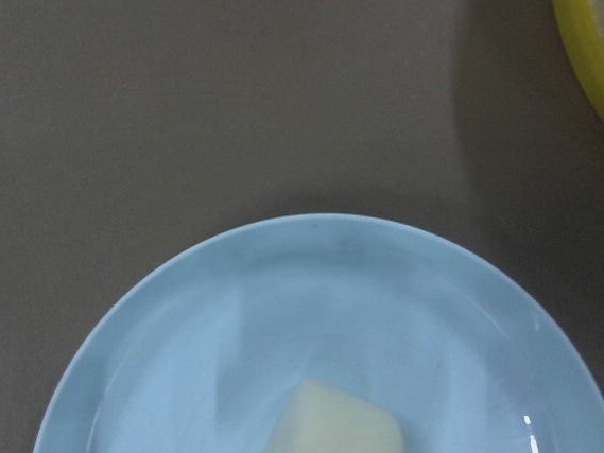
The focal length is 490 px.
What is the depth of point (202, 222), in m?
0.179
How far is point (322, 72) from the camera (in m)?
0.184
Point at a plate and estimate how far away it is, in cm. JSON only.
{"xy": [372, 307], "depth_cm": 17.1}
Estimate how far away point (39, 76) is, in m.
0.184
